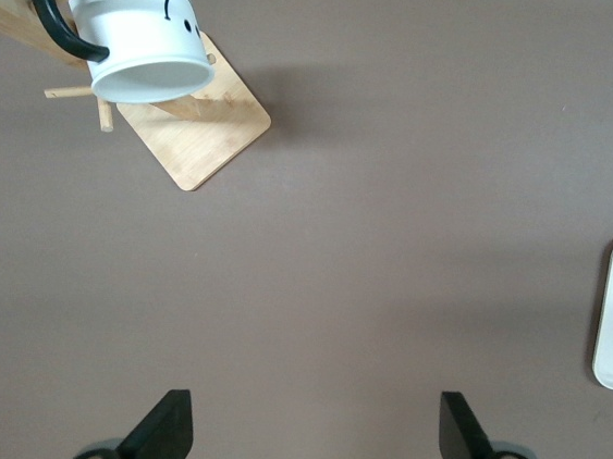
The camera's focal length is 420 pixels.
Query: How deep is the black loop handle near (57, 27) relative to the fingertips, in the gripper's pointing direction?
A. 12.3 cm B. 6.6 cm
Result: A
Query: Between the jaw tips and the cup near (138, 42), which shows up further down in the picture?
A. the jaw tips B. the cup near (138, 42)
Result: A
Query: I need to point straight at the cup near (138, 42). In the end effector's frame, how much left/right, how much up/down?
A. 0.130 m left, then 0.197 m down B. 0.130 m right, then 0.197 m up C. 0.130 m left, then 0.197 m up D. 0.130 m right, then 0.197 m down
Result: C
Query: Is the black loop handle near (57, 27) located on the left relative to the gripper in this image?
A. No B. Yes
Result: B
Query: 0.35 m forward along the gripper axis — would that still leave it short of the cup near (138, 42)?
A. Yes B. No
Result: B
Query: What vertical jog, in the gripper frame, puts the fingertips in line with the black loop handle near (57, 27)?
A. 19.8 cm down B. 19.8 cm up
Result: B
